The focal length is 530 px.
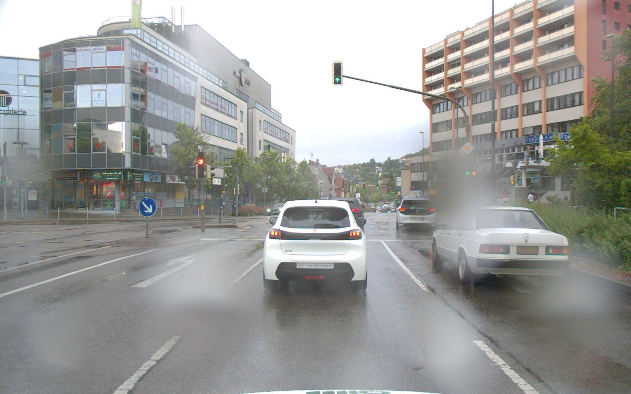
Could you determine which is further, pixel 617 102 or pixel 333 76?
pixel 617 102

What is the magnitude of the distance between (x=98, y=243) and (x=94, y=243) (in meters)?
0.13

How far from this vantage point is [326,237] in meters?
7.79

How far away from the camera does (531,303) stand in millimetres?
8202

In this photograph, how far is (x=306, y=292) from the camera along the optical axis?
786 cm

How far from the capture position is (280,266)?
795 centimetres

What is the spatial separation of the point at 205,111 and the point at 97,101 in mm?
20993

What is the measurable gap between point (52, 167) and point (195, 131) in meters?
14.6

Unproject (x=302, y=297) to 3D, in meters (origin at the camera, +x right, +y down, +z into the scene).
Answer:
(-0.27, 1.47, 7.84)

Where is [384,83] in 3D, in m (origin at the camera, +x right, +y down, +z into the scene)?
(2.83, -4.69, 23.65)

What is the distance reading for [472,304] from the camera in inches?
305

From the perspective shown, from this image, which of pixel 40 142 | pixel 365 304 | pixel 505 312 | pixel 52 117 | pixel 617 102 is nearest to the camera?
pixel 365 304

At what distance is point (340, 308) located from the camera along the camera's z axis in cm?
783

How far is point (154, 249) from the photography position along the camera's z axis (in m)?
14.7

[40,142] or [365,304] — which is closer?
[365,304]

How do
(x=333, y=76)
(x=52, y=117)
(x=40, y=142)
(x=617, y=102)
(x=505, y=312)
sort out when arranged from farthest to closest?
1. (x=40, y=142)
2. (x=52, y=117)
3. (x=617, y=102)
4. (x=333, y=76)
5. (x=505, y=312)

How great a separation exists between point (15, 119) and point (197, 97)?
20767 mm

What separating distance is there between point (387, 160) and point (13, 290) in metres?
6.04

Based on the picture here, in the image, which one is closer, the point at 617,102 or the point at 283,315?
the point at 283,315

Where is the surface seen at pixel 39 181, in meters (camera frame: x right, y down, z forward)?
(-33.05, -1.40, 62.50)

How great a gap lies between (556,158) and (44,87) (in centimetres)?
4908

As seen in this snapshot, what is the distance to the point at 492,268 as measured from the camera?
8580 millimetres

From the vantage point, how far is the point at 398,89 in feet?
77.7
